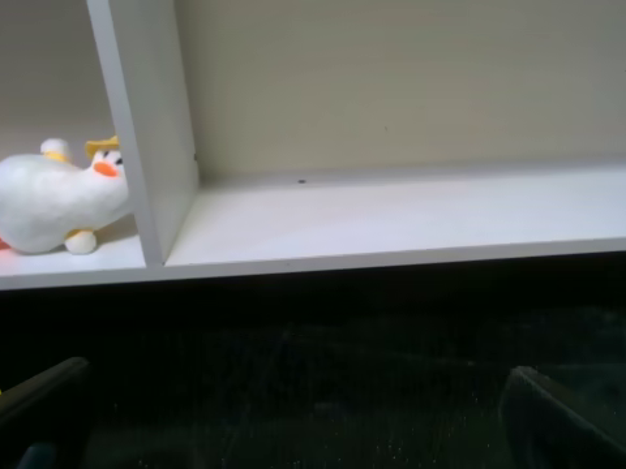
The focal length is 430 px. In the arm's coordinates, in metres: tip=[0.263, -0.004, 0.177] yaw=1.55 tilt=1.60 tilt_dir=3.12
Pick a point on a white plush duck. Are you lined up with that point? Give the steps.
White plush duck: pixel (47, 202)
Spot straight below the gripper: below the image
Offset right in the image ~ -0.194 m
Offset up in the image ~ 0.215 m
Image right, in the arm's axes = (cos(yaw), sin(yaw)) = (cos(1.55), sin(1.55)) = (0.021, 1.000)
Image up, in the arm's axes = (-sin(yaw), cos(yaw)) = (-1.000, 0.021)
Move = offset right * image right + offset up * image up = -0.194 * (0.021, 1.000) + 0.215 * (-1.000, 0.021) = (-0.219, -0.189) m
Target = tip + move = (0.263, -0.004) + (-0.219, -0.189) = (0.044, -0.193) m
Distance to move = sqrt((-0.219)**2 + (-0.189)**2) = 0.289 m
Lined up (within 0.02 m)? 0.289 >= 0.02, so no
